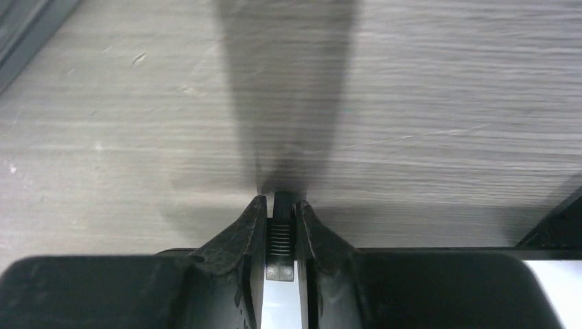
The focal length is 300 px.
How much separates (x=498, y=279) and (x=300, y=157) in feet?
0.32

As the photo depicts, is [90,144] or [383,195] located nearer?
[90,144]

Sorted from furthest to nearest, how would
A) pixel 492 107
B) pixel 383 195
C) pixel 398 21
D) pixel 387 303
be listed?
pixel 383 195, pixel 492 107, pixel 398 21, pixel 387 303

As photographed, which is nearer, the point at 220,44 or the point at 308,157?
the point at 220,44

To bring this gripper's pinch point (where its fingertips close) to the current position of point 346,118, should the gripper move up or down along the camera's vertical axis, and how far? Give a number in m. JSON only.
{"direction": "up", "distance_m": 0.037}

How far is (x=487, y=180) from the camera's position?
136 mm

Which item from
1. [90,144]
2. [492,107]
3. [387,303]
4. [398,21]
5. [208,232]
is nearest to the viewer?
[387,303]

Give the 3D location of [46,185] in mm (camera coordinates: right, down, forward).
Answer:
(-125, 9, 152)

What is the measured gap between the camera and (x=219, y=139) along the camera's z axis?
122 mm

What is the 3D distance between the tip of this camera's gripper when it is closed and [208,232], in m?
0.06

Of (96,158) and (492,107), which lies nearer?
(492,107)

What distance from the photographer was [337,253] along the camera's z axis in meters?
0.08

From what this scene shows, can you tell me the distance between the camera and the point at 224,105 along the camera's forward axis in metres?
0.11

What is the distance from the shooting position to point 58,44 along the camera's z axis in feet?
0.30

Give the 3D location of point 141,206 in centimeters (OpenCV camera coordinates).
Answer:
(-8.2, 2.1, 16.5)

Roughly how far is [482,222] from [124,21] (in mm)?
189

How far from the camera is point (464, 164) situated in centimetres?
12.8

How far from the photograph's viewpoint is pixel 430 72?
0.311 feet

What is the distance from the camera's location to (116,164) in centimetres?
13.6

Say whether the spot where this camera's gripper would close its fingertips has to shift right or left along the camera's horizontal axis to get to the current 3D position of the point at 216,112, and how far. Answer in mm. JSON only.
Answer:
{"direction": "left", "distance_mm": 23}

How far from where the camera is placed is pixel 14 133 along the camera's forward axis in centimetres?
12.3

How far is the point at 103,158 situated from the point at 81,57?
53 mm

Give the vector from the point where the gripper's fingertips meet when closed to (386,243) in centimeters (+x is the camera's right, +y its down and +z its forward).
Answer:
(6.6, 3.0, 3.9)

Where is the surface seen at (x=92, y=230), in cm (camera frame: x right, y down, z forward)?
(-12.6, 4.0, 19.0)

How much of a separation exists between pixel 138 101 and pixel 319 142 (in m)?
0.07

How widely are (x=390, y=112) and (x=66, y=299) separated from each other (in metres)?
0.10

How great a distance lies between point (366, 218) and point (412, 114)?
7.4 centimetres
